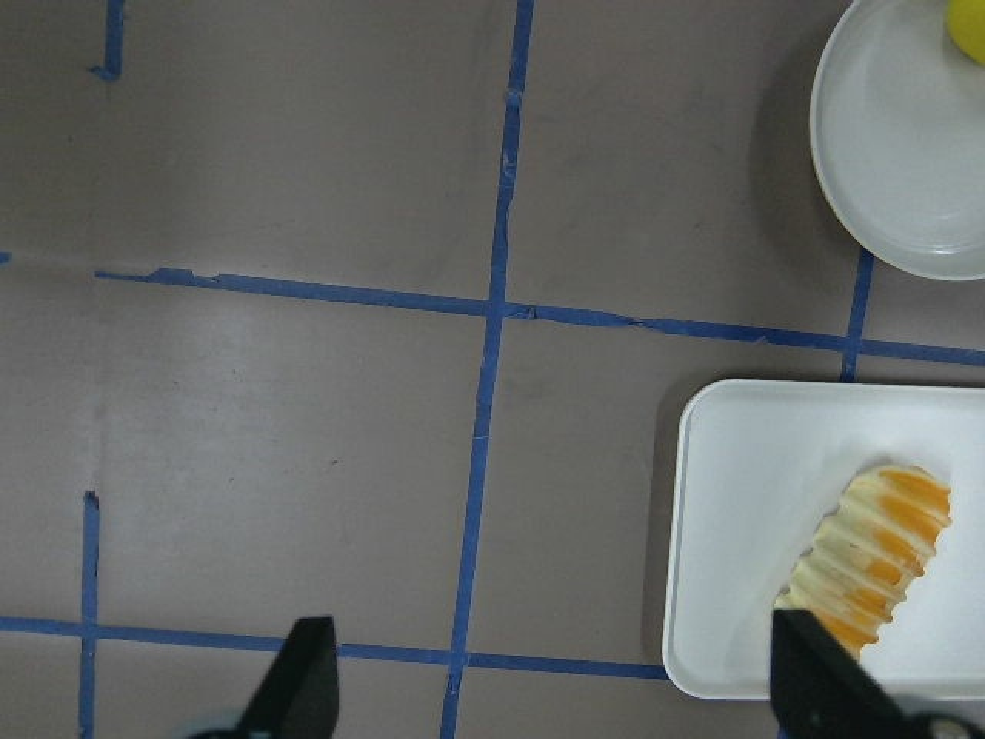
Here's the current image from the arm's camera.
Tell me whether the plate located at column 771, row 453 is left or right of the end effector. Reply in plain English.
Pretty sure it's right.
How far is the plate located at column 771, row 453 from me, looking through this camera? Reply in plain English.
Roughly 48.1 cm.
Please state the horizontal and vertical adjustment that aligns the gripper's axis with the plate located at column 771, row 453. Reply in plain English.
Move the gripper 17.2 cm to the right and 3.4 cm down.
